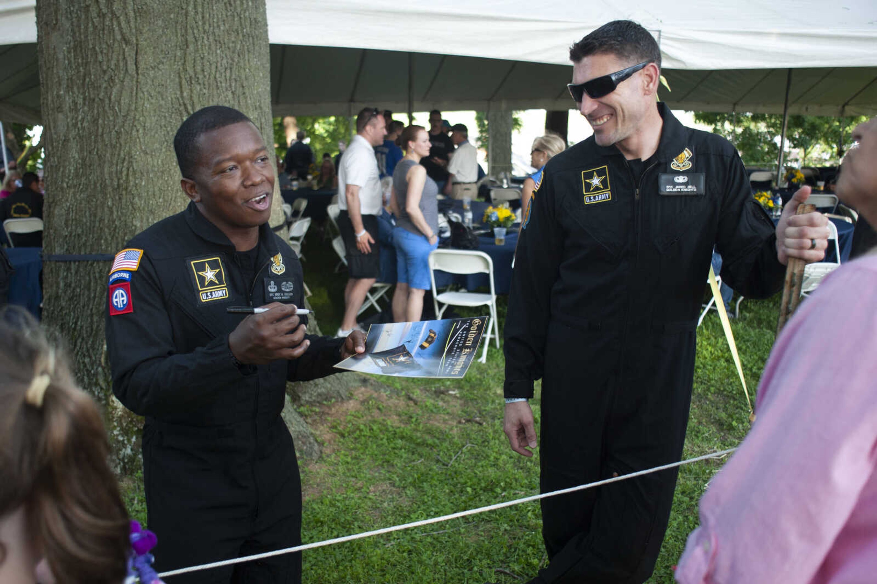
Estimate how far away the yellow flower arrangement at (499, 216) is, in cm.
689.8
